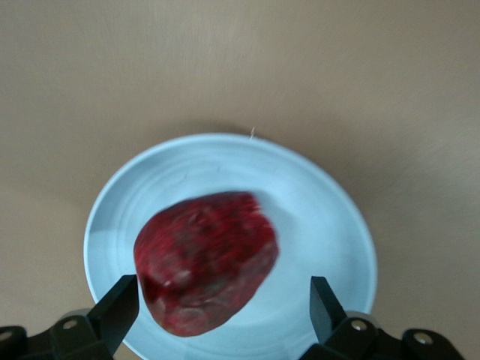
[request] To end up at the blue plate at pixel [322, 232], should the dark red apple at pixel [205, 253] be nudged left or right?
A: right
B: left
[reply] A
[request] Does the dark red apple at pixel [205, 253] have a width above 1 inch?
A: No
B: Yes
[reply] B
